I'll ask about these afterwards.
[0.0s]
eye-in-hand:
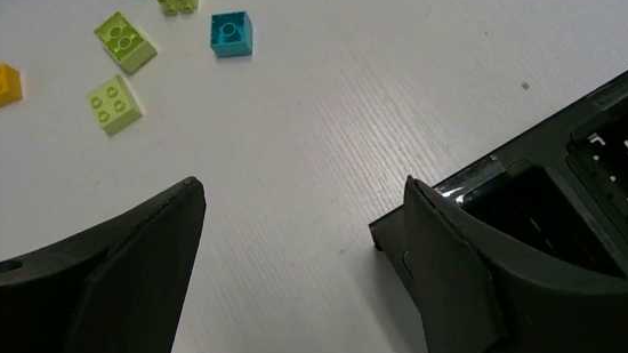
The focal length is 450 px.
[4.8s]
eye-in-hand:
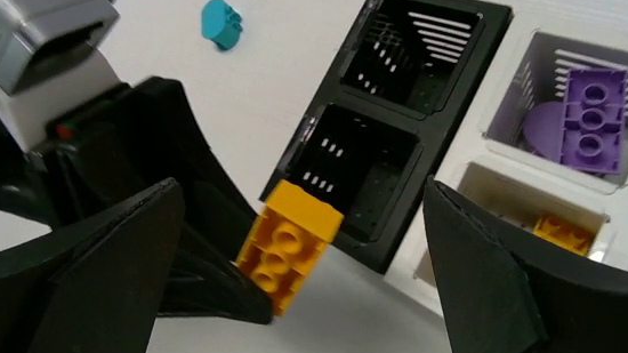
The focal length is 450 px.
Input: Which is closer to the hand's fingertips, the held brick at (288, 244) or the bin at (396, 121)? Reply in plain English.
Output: If you compare the held brick at (288, 244) and the bin at (396, 121), the one nearest the gripper jaws is the held brick.
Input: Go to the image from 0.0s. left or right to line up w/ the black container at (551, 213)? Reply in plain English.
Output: To line up with the black container at (551, 213), the gripper must shift right.
